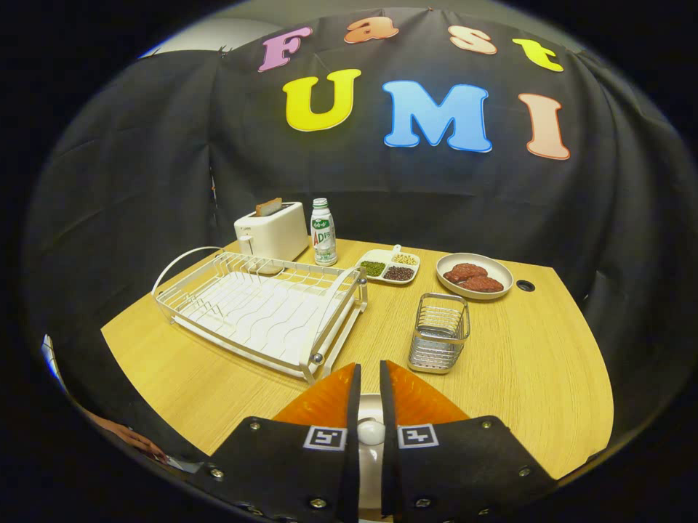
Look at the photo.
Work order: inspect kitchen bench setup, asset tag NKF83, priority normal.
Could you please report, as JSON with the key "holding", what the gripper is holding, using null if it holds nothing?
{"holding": null}
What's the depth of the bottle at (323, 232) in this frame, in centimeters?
57.9
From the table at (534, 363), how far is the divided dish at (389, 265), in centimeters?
42.4
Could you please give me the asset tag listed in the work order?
NKF83
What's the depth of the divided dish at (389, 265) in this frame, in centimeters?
59.4
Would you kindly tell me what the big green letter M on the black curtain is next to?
The big letter M is actually blue, and it sits between the yellow U and the orange I.
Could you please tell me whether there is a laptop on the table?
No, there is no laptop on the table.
